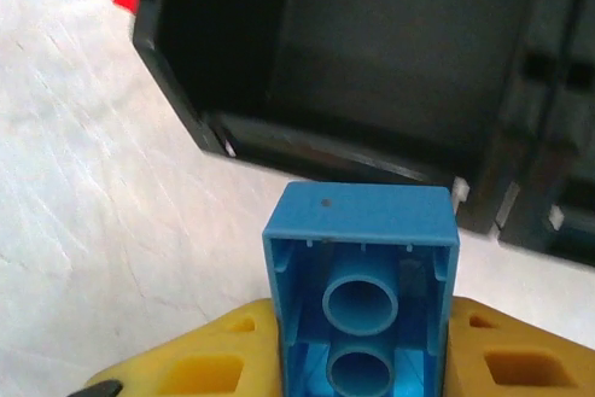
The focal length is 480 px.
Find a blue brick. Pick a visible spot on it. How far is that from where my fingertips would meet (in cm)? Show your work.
Where the fingertips would meet: at (362, 328), depth ≈ 9.3 cm
Blue brick: at (361, 270), depth ≈ 8.1 cm
Forward = object depth − fingertip depth = 8.1 − 9.3 = -1.2 cm
Right of the fingertips ≈ 0.0 cm
Down from the fingertips ≈ -1.5 cm
Straight-line distance = √(forward² + right² + down²) = √((-1.2)² + 0.0² + (-1.5)²) = 1.9 cm
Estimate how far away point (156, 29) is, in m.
0.142
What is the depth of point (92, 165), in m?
0.252
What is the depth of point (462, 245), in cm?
19.9
